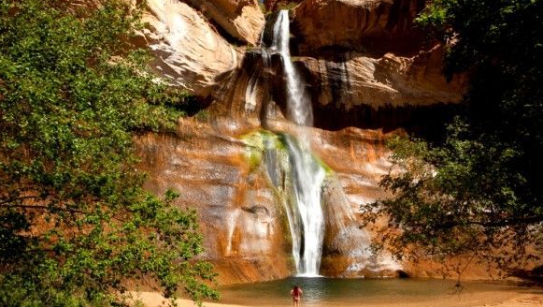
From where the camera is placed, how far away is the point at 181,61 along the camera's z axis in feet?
86.3

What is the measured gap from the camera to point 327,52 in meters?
34.6

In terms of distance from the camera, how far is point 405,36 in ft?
112

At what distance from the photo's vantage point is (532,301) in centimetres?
1815

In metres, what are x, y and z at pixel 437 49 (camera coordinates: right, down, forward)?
(11.38, -7.13, 32.60)

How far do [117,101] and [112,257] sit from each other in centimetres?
310

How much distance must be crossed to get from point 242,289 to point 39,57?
559 inches

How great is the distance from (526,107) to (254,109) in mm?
23911

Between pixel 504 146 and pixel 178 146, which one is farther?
pixel 178 146

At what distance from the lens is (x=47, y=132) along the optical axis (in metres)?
6.33

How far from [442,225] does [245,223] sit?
1451 centimetres

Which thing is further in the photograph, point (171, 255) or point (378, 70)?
point (378, 70)

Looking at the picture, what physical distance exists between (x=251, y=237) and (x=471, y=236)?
13.7 m

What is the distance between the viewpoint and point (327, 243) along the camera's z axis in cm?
2521

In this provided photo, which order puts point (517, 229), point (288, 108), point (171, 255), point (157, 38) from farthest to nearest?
point (288, 108) → point (157, 38) → point (517, 229) → point (171, 255)

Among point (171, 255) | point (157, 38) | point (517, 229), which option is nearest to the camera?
point (171, 255)

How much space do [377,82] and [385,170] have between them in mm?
6639

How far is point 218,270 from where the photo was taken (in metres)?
21.2

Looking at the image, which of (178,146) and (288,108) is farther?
(288,108)

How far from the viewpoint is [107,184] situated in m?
7.23

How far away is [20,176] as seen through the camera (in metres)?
6.94

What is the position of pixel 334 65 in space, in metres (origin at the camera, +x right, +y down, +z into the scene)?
(4.51, -6.30, 34.25)

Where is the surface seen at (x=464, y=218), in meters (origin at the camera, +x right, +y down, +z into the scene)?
(4.25, 1.44, 10.52)
